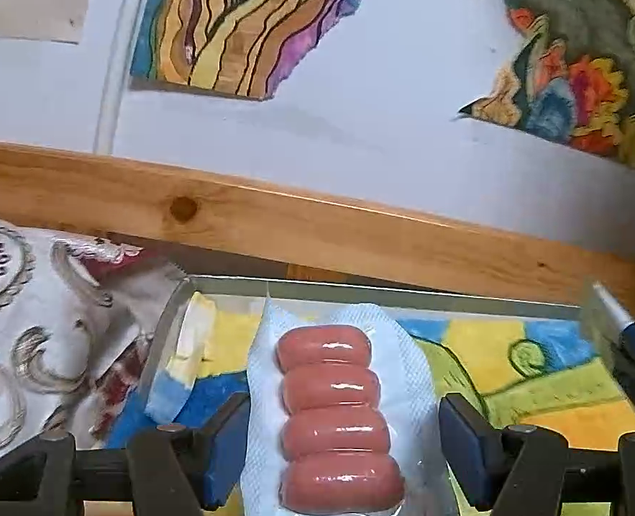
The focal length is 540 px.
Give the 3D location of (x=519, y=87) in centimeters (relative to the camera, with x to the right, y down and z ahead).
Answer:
(18.2, -15.7, 45.0)

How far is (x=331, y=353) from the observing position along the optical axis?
16.5 centimetres

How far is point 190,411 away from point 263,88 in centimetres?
27.1

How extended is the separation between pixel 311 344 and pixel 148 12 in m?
0.373

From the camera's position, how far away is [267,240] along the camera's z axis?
1.317 ft

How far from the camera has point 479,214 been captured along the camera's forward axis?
0.475 meters

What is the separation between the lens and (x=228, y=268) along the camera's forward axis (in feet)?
1.326

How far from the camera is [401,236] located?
15.96 inches

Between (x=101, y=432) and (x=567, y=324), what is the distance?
14.51 inches

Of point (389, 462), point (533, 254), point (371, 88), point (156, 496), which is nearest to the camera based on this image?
point (156, 496)

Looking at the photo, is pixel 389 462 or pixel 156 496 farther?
pixel 389 462

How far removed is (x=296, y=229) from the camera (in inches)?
15.77

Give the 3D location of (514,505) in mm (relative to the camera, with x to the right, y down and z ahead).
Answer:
(29, 36, 69)

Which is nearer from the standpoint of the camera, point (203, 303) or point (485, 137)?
point (203, 303)

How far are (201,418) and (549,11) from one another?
45.0 centimetres

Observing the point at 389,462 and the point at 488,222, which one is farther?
the point at 488,222

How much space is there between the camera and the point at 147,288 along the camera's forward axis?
377 mm

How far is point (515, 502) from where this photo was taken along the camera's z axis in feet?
0.231

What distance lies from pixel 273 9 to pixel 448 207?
0.233 m

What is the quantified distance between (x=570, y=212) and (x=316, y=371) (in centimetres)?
40.9

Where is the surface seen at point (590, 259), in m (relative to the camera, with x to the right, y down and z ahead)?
(0.233, 0.000, 0.419)

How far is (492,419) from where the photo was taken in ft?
1.097

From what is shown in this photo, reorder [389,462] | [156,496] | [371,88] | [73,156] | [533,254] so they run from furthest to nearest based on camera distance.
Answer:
[371,88]
[533,254]
[73,156]
[389,462]
[156,496]
